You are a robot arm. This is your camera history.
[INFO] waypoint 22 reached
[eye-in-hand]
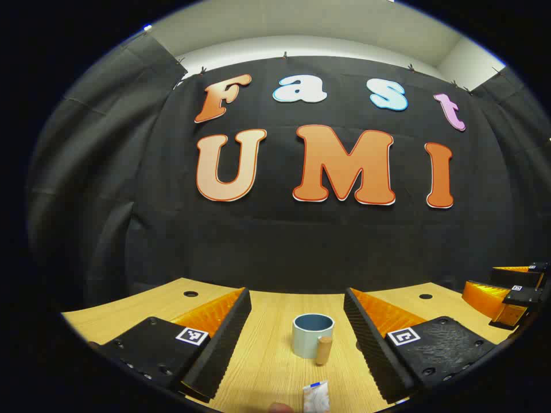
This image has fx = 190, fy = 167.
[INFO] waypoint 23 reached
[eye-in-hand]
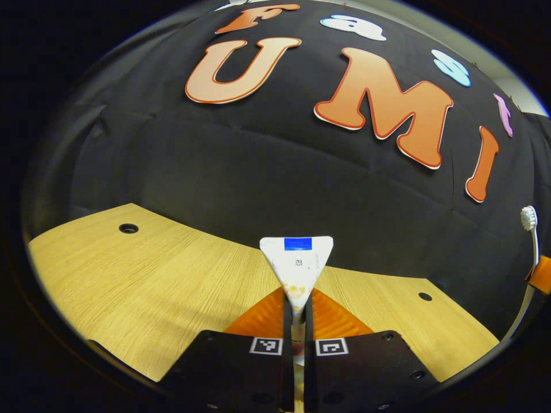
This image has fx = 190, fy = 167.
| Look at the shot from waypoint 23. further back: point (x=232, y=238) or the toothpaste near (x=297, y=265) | point (x=232, y=238) |
